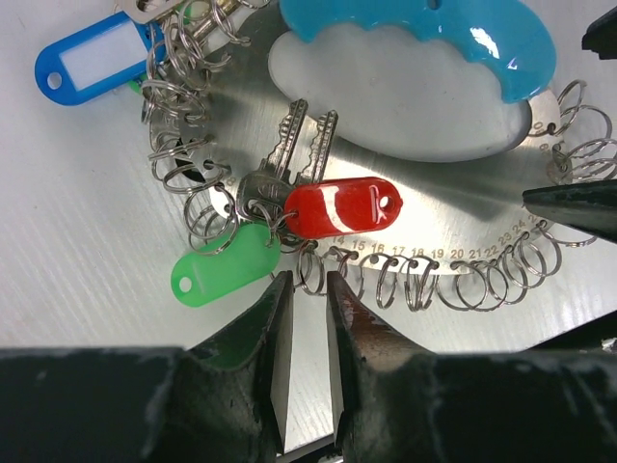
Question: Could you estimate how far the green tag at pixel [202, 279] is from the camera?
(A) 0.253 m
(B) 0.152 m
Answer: B

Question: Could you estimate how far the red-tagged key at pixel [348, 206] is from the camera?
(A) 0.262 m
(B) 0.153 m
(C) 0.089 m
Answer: B

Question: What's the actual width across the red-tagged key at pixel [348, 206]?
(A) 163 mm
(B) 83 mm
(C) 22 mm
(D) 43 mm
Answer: C

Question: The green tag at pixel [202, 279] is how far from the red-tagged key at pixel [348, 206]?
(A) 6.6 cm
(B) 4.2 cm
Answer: A

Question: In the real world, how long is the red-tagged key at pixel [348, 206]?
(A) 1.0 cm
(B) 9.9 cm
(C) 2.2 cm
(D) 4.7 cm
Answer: D

